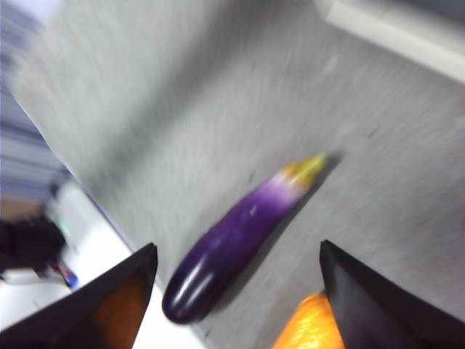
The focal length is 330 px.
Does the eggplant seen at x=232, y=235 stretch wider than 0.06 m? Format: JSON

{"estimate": false}

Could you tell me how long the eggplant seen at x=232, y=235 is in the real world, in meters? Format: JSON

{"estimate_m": 0.19}

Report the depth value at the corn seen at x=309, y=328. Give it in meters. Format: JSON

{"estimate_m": 0.23}

